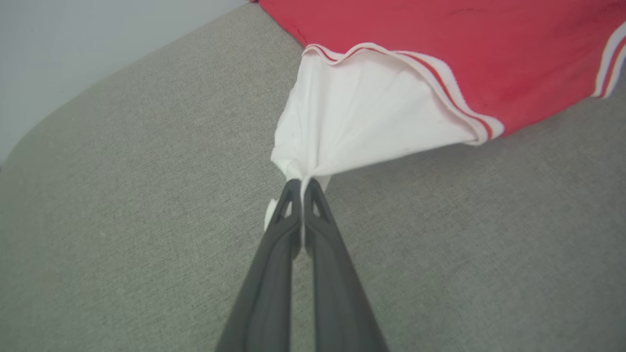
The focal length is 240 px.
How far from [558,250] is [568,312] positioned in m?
0.034

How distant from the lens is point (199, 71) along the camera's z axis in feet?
0.858

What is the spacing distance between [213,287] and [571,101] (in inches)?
11.24

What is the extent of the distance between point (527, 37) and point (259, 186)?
0.824ft

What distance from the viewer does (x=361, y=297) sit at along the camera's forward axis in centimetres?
5.6

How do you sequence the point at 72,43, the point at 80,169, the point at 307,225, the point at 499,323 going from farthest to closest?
1. the point at 72,43
2. the point at 80,169
3. the point at 499,323
4. the point at 307,225

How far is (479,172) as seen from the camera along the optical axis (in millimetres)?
156

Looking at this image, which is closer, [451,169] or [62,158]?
[451,169]

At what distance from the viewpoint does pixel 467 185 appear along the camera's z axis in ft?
0.505

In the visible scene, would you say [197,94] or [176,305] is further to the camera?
[197,94]

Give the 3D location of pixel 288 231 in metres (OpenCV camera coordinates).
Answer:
(-0.007, 0.021, 0.076)

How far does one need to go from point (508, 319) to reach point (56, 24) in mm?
692

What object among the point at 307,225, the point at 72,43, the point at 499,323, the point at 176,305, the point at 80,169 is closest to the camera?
the point at 307,225

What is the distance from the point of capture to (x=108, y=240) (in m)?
0.186

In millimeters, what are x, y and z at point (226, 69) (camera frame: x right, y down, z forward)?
(-90, -104, 249)

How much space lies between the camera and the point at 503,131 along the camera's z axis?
15.6 centimetres

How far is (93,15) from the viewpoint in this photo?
1.287 feet

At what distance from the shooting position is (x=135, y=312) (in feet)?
0.515

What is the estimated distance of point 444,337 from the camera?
127 millimetres

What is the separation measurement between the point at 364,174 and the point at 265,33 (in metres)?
0.206

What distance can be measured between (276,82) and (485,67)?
17.6 cm

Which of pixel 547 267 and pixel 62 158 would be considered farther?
pixel 62 158

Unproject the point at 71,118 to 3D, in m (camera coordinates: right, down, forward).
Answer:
(-0.310, -0.064, 0.290)
